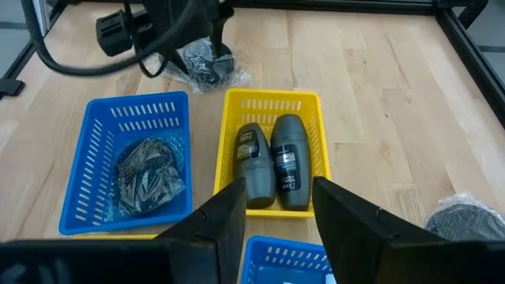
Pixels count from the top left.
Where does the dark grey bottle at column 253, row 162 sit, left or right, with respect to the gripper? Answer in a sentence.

It's left for the dark grey bottle at column 253, row 162.

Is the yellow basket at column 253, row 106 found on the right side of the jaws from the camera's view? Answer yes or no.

no

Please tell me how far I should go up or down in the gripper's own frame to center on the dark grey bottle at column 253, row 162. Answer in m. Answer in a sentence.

The gripper should go 0.06m down.

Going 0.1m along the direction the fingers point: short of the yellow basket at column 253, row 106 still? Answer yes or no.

yes

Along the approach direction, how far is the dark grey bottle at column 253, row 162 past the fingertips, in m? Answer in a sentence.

It's 0.15m.

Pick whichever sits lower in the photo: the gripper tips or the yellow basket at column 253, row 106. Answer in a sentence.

In the photo, the gripper tips appear lower than the yellow basket at column 253, row 106.

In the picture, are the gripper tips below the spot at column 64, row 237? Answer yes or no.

No.

